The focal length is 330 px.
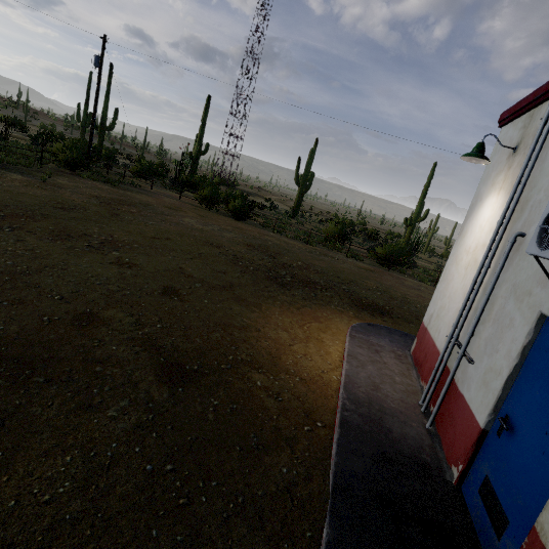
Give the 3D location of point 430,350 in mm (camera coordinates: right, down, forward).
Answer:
(2829, 1373, 5996)

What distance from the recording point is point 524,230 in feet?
13.2

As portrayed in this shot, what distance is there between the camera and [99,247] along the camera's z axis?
8322mm

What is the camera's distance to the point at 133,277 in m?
6.98

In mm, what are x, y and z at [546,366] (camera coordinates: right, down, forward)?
(2497, 837, 3045)

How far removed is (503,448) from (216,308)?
16.1ft

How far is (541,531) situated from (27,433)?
4234 millimetres

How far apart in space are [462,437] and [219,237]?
436 inches

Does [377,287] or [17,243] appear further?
[377,287]

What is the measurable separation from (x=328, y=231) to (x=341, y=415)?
928 inches

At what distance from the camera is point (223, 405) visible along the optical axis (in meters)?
4.08

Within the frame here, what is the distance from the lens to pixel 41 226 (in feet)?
27.9

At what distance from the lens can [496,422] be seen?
3.53 m

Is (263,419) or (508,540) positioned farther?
(263,419)

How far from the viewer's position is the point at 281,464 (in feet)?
11.3

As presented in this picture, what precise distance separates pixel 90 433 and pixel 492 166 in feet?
23.7

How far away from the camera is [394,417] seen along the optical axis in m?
4.78

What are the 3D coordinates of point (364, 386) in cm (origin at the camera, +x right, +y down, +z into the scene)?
(144, 180, 536)

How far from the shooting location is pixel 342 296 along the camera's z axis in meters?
10.0

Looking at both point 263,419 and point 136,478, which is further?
point 263,419

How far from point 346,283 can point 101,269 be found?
811cm

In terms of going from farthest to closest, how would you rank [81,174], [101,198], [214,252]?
[81,174] → [101,198] → [214,252]

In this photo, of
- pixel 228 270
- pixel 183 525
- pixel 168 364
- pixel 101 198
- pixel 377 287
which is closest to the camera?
pixel 183 525
